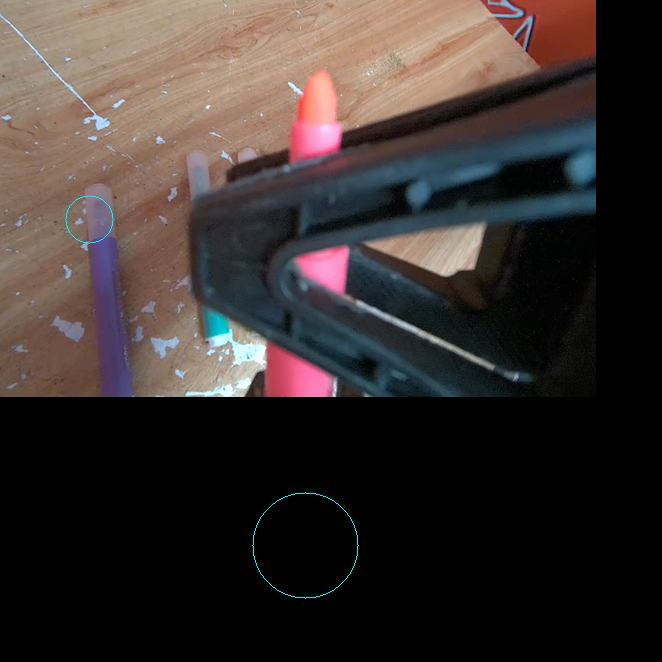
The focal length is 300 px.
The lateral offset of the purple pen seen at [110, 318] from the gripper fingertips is 113 mm left.
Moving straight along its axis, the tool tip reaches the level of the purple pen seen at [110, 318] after 76 mm.
